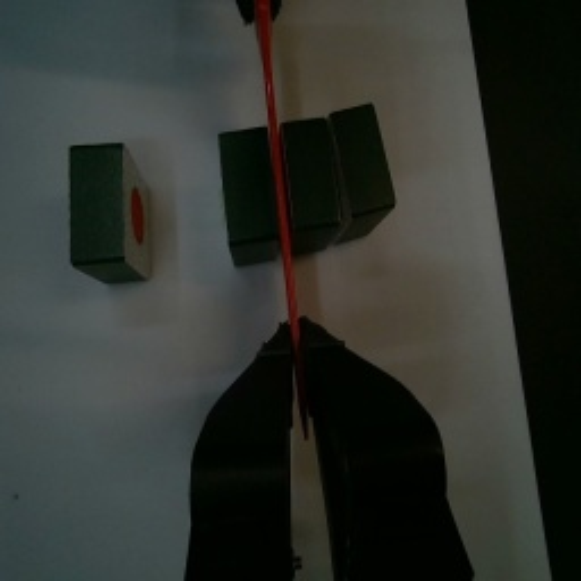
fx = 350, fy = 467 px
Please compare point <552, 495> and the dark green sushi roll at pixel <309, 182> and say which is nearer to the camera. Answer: dark green sushi roll at pixel <309, 182>
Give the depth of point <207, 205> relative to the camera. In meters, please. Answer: 0.166
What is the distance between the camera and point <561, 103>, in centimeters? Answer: 18.6
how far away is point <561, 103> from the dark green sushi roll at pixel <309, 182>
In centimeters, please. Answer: 15.4
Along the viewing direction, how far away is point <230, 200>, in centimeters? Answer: 13.2
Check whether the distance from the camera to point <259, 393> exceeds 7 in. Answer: no
